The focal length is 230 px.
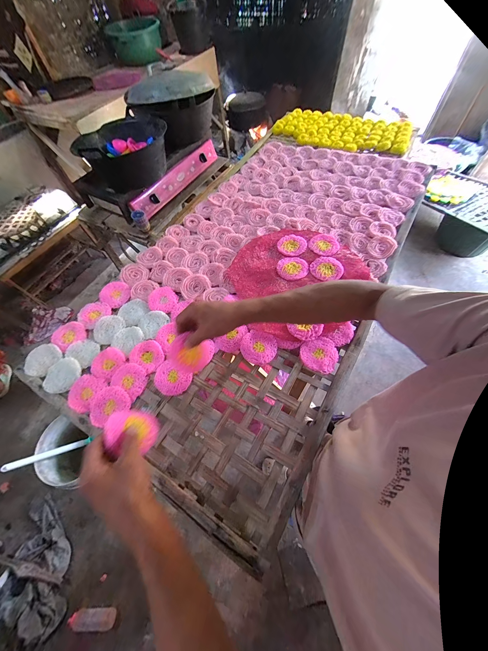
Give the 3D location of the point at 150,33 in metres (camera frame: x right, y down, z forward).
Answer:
(-0.585, -1.827, 1.433)

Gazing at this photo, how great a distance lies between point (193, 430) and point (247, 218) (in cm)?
61.7

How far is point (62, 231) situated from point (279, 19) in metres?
2.175

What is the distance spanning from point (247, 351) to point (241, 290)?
0.536 ft

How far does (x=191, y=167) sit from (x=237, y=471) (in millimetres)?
1393

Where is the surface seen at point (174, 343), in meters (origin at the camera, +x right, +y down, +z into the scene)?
(-0.122, 0.031, 0.404)

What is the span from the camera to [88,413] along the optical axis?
1.501 ft

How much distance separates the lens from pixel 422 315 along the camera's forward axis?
293mm

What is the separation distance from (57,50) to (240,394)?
91.90 inches

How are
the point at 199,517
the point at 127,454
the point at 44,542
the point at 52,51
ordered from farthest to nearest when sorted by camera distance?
the point at 52,51 > the point at 44,542 > the point at 199,517 > the point at 127,454

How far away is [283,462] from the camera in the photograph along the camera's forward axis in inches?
15.71

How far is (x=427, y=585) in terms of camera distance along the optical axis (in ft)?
0.514

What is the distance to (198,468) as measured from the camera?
1.327 ft

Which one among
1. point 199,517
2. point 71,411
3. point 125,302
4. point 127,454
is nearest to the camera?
point 127,454

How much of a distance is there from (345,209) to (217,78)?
1849 millimetres

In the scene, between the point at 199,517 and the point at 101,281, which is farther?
the point at 101,281

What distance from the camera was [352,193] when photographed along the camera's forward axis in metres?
0.707

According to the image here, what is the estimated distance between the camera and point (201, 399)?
46.4 cm

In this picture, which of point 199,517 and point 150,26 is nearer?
point 199,517

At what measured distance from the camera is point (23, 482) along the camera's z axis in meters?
1.215

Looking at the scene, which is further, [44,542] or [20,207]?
[20,207]

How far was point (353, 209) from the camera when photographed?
0.671m

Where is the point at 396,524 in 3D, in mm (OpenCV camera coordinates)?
(135, 176, 203)
